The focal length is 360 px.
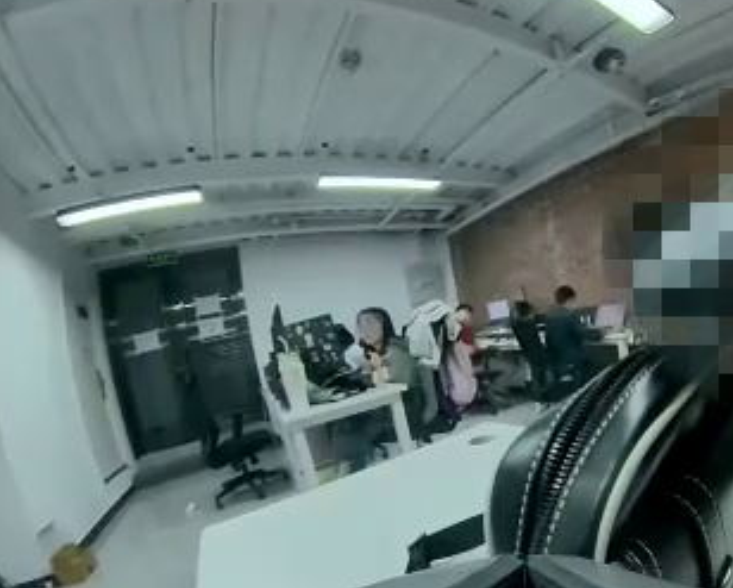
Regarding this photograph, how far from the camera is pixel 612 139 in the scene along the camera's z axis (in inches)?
104.78

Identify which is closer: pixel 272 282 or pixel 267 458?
pixel 267 458

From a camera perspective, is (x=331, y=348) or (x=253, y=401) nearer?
(x=331, y=348)

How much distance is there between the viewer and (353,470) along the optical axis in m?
1.995

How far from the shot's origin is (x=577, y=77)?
2116 millimetres

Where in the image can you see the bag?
[665,477]

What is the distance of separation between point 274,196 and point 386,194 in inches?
49.22

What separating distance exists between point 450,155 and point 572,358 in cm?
235.9

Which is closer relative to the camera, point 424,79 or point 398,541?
point 398,541

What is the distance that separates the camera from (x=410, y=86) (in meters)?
2.652

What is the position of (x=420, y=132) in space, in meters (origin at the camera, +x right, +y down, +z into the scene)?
(0.407, -1.481, 3.289)

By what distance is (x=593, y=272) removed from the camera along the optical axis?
3.026 m

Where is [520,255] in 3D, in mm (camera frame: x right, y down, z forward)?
(1760, -514, 4039)

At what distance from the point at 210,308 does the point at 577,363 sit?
13.118 ft

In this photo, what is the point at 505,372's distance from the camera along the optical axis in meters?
3.651

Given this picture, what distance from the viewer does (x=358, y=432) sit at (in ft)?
6.754

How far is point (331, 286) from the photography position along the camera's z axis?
15.535 ft

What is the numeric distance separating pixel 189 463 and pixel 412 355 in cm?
355.3
